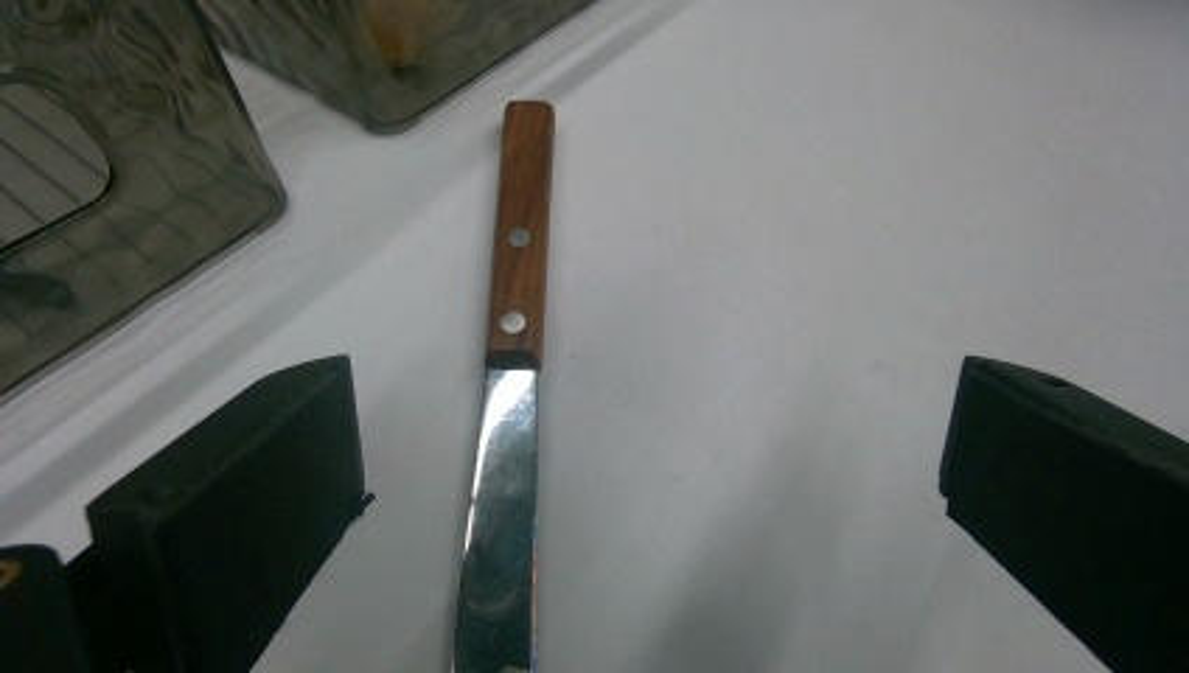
gripper aperture needed for the brown wooden handle? Reply in plain English.
Answer:
The width of the brown wooden handle is 1.3 cm.
Estimate the distance that separates the knife located at (x=497, y=584) and the brown wooden handle located at (x=525, y=164). Reply in plain English.
Answer:
The knife located at (x=497, y=584) and the brown wooden handle located at (x=525, y=164) are 11.5 cm apart.
